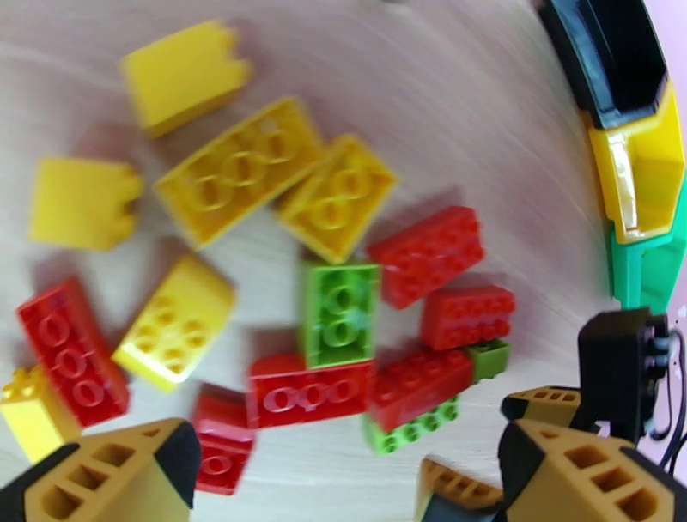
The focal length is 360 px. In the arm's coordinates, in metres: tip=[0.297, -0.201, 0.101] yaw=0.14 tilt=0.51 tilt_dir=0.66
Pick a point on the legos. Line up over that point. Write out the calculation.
Legos: pixel (335, 312)
Going straight down, the gripper lands at: (265, 327)
Gap right in the picture: about 0.028 m
Gap up in the picture: about 0.011 m
Picture right, in the arm's axes = (cos(yaw), sin(yaw)) = (cos(0.14), sin(0.14)) = (0.990, 0.140)
Picture up, in the arm's axes = (-sin(yaw), cos(yaw)) = (-0.140, 0.990)
Move = gap right * picture right + gap up * picture up = 0.028 * (0.990, 0.140) + 0.011 * (-0.140, 0.990) = (0.026, 0.015) m
New position = tip + move = (0.297, -0.201) + (0.026, 0.015) = (0.323, -0.186) m
Distance to move = sqrt(0.026^2 + 0.015^2) = 0.030 m
Lined up already (within 0.02 m)? 0.030 >= 0.02, so no
